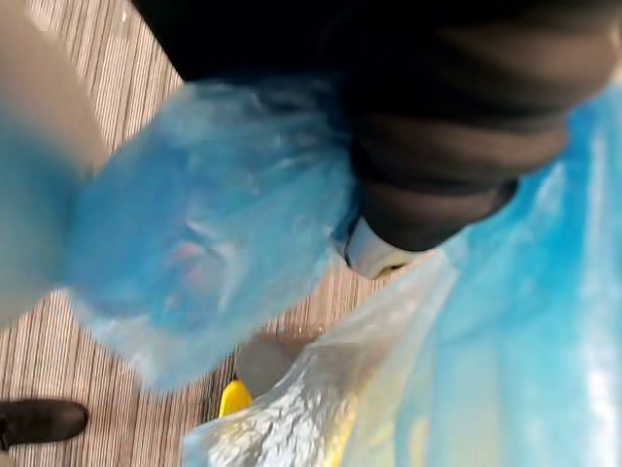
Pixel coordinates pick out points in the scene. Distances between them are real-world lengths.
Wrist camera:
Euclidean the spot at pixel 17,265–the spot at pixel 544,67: 11.3 centimetres.
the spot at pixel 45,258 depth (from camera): 7.5 centimetres.
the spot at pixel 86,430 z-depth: 47.0 centimetres.
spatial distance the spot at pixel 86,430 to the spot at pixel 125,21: 68.5 centimetres.
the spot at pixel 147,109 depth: 51.3 centimetres.
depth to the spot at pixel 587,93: 4.6 centimetres.
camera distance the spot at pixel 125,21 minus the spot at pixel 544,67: 45.6 centimetres.
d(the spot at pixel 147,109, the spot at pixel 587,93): 61.7 centimetres.
